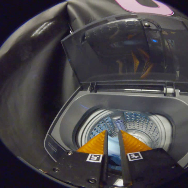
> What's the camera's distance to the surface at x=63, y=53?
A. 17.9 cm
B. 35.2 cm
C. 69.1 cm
B. 35.2 cm
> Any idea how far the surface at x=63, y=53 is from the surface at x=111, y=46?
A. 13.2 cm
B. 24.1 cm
B. 24.1 cm
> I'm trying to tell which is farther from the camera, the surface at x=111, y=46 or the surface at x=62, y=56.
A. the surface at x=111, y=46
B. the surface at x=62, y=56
B. the surface at x=62, y=56
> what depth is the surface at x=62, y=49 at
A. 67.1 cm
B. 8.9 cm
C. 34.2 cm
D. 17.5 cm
C. 34.2 cm
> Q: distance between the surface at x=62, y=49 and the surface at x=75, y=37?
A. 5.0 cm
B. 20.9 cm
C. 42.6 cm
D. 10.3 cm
D. 10.3 cm
